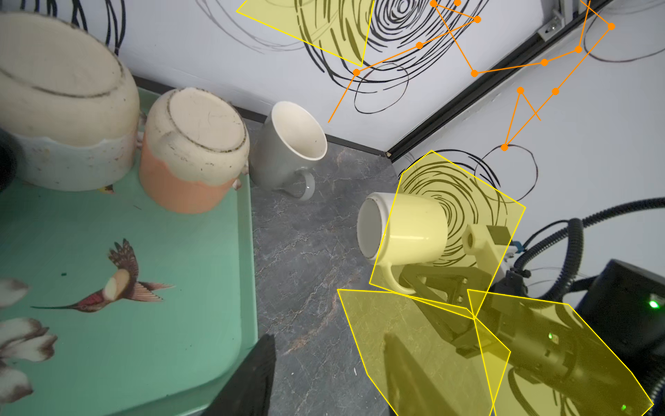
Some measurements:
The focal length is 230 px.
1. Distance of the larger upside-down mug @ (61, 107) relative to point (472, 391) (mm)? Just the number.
691
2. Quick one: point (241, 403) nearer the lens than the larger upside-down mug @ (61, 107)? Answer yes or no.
yes
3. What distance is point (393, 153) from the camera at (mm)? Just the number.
699
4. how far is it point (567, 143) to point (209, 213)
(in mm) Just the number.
641
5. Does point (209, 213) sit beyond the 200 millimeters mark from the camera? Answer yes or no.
yes
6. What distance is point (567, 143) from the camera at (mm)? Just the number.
450
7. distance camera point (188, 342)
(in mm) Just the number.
215
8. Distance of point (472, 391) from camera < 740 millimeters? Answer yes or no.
yes
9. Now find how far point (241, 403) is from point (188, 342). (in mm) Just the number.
199
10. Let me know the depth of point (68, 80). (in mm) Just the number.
155
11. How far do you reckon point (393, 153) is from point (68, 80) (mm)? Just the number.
660
